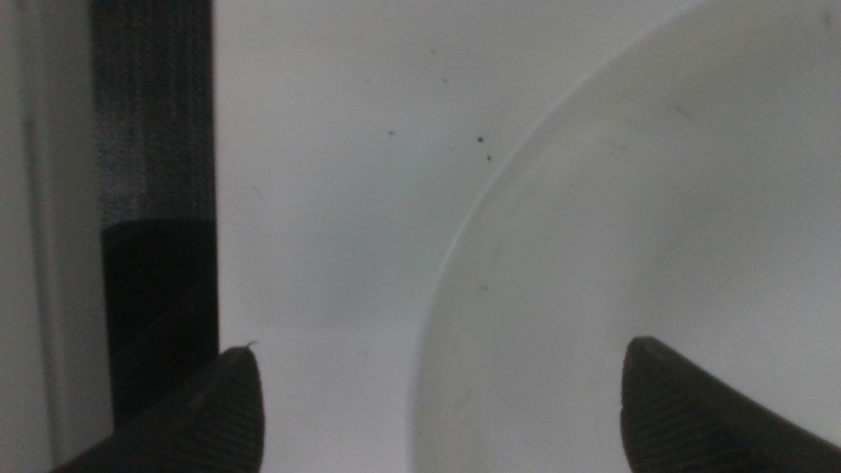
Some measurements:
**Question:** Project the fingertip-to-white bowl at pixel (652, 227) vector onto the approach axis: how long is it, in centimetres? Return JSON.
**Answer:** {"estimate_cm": 2.4}

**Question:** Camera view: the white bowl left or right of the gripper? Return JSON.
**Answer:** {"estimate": "right"}

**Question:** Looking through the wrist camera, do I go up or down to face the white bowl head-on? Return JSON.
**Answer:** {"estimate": "up"}

